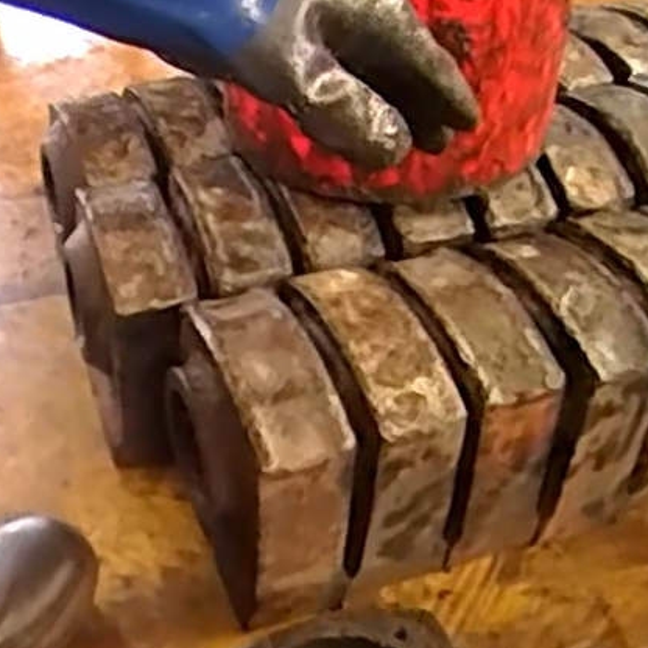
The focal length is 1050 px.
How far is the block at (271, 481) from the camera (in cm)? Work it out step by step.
Edges: (207, 300), (312, 610)
Real size: about 22.2 cm
Apparent size = sqrt((312 - 207)^2 + (610 - 300)^2) = 327 px
Distance = focal length * real size / apparent size = 1050 * 22.2 / 327 = 71.3 cm
